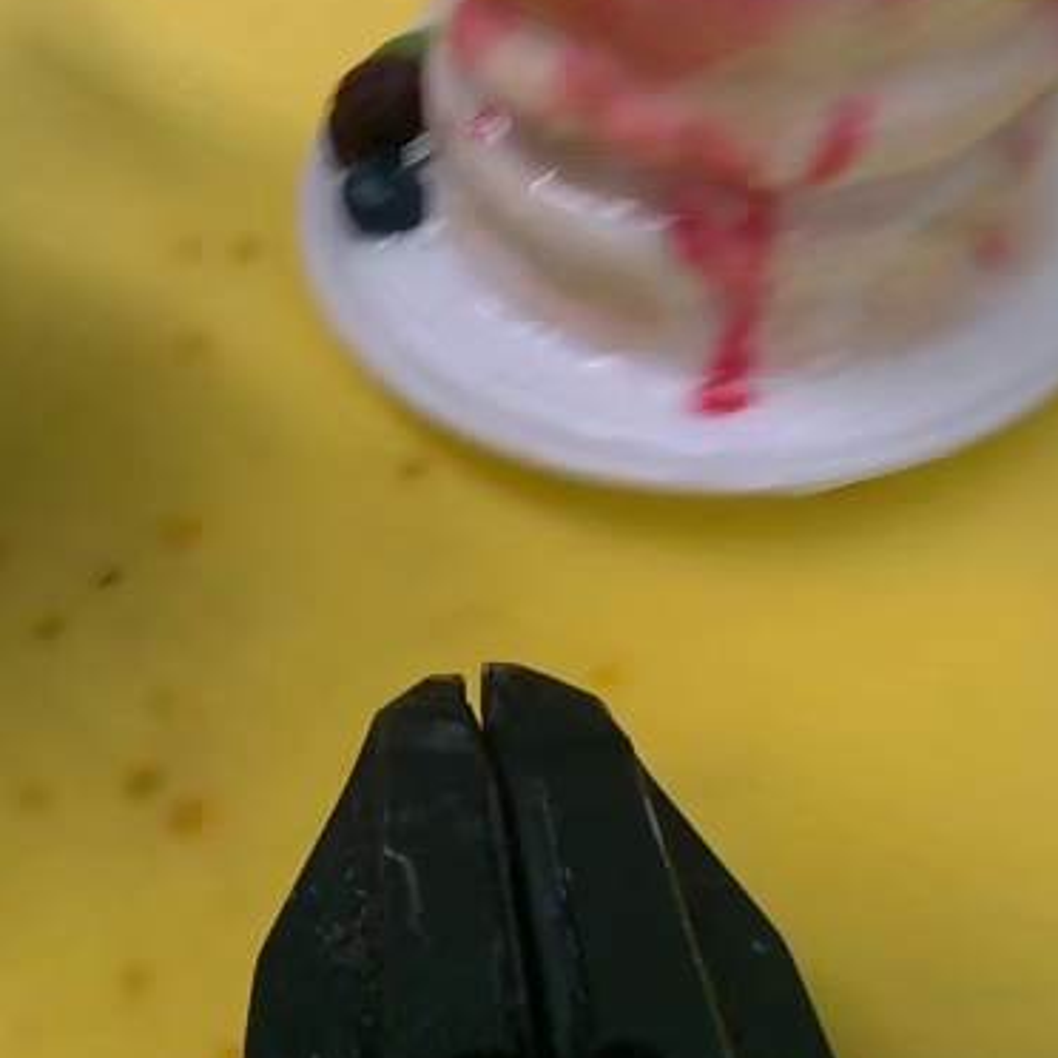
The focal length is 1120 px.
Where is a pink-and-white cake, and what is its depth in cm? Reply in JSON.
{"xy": [740, 140], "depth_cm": 11.7}
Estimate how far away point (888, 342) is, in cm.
13.6
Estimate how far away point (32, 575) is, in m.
0.157
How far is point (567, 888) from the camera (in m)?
0.067
